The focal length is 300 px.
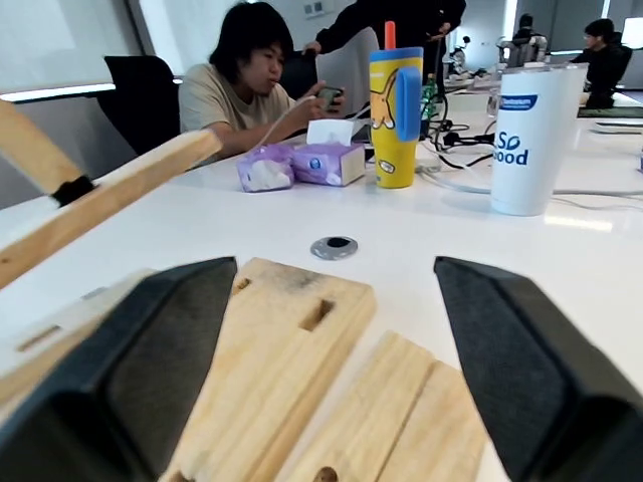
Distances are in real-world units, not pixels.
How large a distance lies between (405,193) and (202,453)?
0.464 m

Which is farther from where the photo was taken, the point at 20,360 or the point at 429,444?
the point at 20,360

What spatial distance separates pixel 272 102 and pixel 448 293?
1.298m

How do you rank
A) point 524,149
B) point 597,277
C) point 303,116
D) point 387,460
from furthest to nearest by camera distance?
point 303,116
point 524,149
point 597,277
point 387,460

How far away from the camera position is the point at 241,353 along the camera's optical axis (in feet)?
0.659

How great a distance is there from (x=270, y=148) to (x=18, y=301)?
45.1 centimetres

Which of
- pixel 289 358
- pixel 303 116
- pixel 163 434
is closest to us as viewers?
pixel 163 434

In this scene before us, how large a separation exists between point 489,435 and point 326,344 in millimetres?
136

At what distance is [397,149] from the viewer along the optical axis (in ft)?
1.668

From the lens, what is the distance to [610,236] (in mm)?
330

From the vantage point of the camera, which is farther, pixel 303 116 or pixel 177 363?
pixel 303 116

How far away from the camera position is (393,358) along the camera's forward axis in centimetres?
18.9

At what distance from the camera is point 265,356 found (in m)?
0.196

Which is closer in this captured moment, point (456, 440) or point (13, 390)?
point (456, 440)

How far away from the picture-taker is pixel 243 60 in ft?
3.285

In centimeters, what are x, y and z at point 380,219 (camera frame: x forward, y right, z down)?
(42.8, 7.7, -5.2)

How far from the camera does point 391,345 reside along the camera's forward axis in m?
0.199

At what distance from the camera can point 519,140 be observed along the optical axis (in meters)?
0.359

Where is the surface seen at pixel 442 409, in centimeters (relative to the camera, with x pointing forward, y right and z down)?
(16.0, 6.1, 8.0)

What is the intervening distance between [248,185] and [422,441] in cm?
53.6

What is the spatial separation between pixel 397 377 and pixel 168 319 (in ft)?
0.483

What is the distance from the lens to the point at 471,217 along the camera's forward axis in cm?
40.7

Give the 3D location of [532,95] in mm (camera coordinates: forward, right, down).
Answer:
(333, 226, -176)
